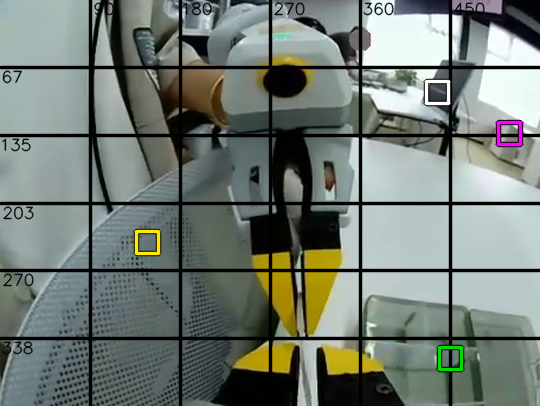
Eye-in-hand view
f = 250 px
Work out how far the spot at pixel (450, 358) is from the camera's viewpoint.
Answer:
14.8 cm
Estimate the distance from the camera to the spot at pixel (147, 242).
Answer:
18.3 cm
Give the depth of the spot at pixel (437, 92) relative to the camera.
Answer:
74.1 cm
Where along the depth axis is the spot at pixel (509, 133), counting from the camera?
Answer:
259.9 cm
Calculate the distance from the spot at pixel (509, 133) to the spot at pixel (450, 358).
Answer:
467.2 cm
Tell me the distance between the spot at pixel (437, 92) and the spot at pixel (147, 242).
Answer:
102.9 cm
